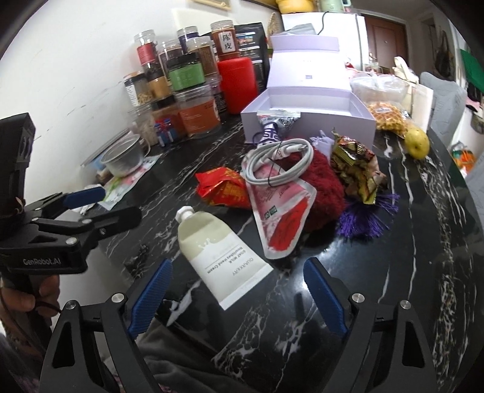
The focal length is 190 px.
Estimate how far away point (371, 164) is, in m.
0.14
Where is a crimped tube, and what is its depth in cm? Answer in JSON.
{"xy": [275, 124], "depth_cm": 22.4}
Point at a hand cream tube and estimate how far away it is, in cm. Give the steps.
Location: (221, 251)
Opposite edges: (193, 268), (234, 233)
Apparent span = √((234 − 193)² + (268 − 233)²) = 54 px
Actual span ≈ 4.8 cm
Distance from the camera = focal length × actual span / apparent span = 190 × 4.8 / 54 = 16.9 cm
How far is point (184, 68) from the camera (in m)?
0.28
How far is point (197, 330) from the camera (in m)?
0.12
